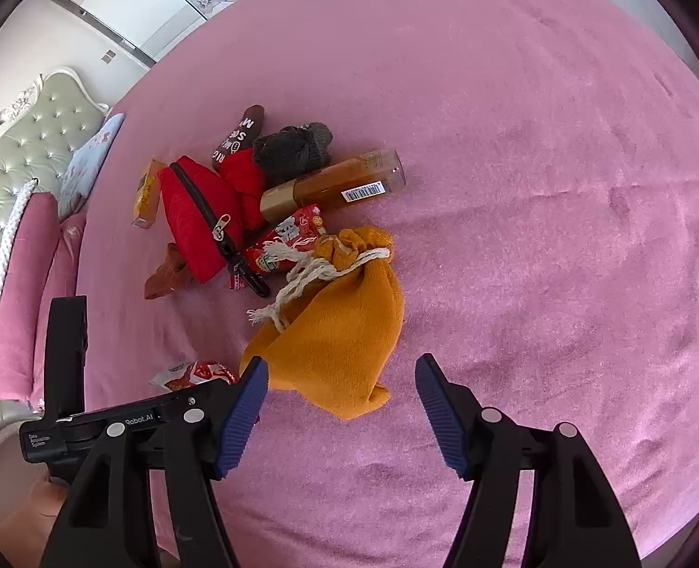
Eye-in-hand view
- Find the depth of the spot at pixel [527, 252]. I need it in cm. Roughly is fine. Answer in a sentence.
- Its depth is about 16 centimetres.
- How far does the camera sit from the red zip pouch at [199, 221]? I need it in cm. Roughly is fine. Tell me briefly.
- Somewhere near 21 centimetres.
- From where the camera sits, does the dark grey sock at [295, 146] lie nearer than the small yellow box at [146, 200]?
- Yes.
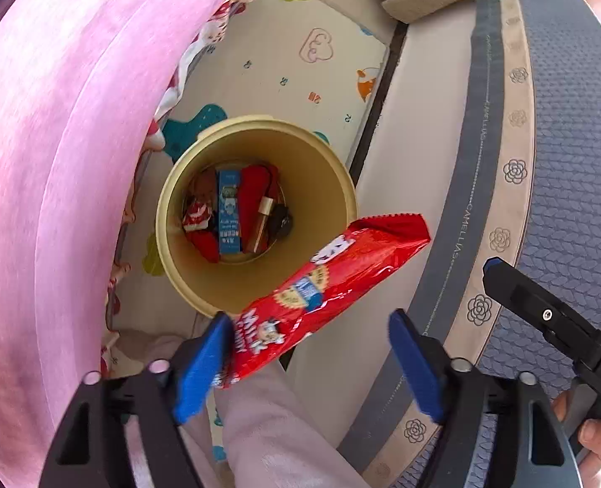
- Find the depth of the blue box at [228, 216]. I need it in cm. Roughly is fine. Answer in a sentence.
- Its depth is about 51 centimetres.
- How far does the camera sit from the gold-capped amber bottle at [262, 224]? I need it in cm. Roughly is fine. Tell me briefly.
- Somewhere near 54 centimetres.
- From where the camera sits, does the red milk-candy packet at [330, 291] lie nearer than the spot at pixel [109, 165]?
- Yes.
